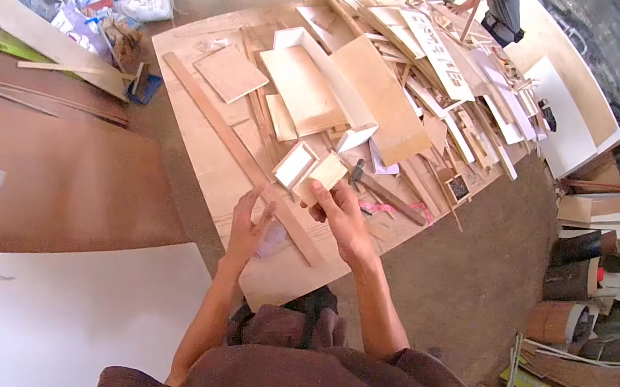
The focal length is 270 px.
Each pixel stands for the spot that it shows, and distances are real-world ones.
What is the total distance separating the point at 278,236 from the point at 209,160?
319 mm

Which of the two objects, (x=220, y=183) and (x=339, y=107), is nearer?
(x=220, y=183)

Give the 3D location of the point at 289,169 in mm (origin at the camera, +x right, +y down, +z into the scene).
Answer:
(-60, -68, 788)

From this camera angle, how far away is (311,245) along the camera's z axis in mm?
757

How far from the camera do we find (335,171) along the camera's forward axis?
41.0cm

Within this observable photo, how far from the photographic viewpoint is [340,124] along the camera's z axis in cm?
91.7

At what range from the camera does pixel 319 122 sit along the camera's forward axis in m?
0.901

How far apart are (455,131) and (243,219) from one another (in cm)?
97.8

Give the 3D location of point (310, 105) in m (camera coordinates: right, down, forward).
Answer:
(0.009, -0.301, 0.905)

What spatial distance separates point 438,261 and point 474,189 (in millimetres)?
701

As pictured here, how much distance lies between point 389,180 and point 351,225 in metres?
0.575

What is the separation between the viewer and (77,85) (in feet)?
3.636

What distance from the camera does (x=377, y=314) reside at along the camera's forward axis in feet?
1.201

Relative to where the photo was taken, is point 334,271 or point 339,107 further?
point 339,107

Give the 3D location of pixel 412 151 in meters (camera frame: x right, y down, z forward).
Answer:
(0.334, -0.137, 0.837)

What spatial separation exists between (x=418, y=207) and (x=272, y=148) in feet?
1.770

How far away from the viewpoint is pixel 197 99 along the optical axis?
86.0cm

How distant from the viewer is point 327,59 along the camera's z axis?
928 millimetres

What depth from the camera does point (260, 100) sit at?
0.901 meters

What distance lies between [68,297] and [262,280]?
58.0cm
